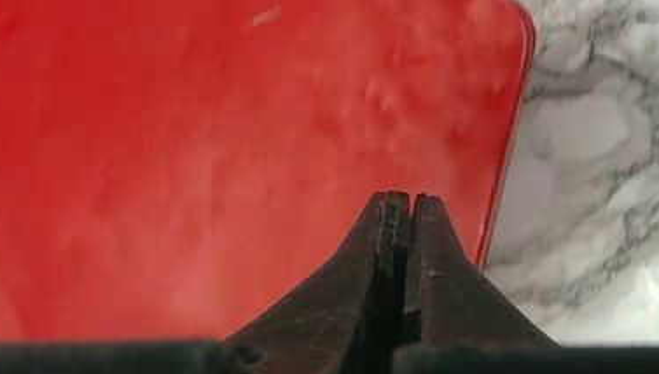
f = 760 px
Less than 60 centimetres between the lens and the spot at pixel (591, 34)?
Yep.
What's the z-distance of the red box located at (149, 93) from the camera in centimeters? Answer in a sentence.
The z-distance from the camera to the red box located at (149, 93) is 22.4 centimetres.
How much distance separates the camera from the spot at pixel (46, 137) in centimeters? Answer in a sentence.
The spot at pixel (46, 137) sits 23.7 centimetres from the camera.
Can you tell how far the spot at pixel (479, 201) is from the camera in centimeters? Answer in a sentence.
The spot at pixel (479, 201) has a depth from the camera of 20.5 centimetres.
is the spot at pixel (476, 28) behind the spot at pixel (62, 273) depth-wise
Nope.
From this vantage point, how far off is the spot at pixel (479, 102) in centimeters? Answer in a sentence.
The range from the camera to the spot at pixel (479, 102) is 20.0 centimetres.
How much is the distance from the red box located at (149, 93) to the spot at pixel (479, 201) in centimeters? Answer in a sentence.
From the red box located at (149, 93) to the spot at pixel (479, 201) it is 9.9 centimetres.
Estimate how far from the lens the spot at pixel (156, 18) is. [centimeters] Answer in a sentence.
Along the camera's viewing axis, the spot at pixel (156, 18) is 22.1 centimetres out.
